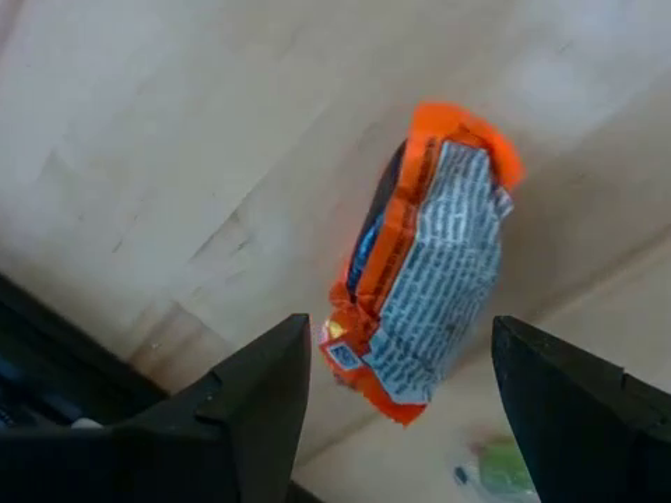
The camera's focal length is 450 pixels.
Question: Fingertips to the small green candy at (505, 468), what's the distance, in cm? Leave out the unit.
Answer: 7.4

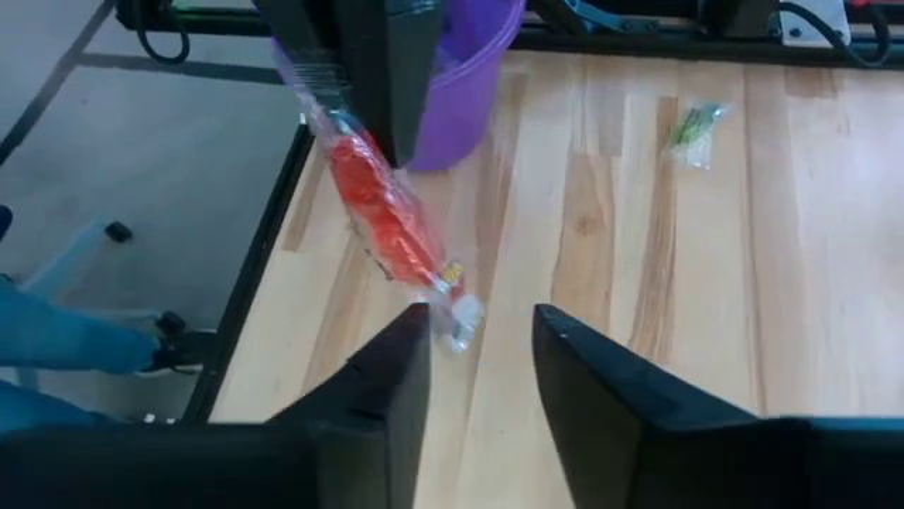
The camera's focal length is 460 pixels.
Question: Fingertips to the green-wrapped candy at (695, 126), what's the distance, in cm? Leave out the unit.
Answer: 34.4

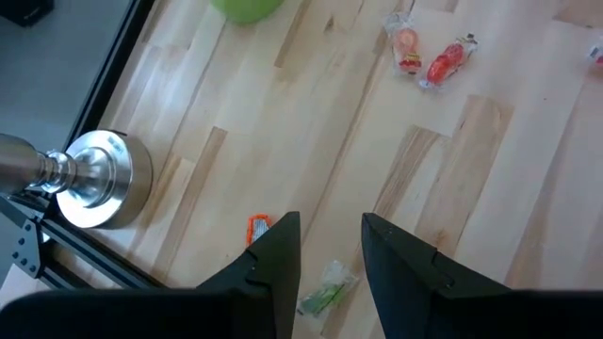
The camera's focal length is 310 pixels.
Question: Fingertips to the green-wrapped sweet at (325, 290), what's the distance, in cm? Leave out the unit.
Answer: 22.7

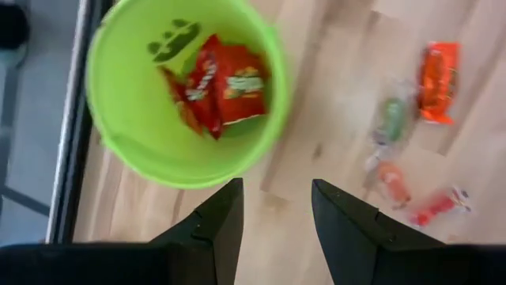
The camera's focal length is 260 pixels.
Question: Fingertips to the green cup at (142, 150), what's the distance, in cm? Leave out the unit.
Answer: 14.9

